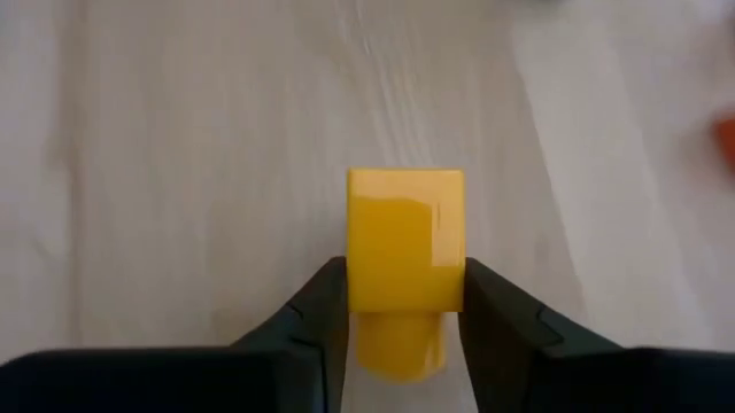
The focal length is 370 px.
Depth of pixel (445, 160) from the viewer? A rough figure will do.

15 cm

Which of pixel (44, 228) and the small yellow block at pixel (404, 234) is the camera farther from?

pixel (44, 228)

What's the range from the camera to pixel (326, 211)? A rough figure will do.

15 cm

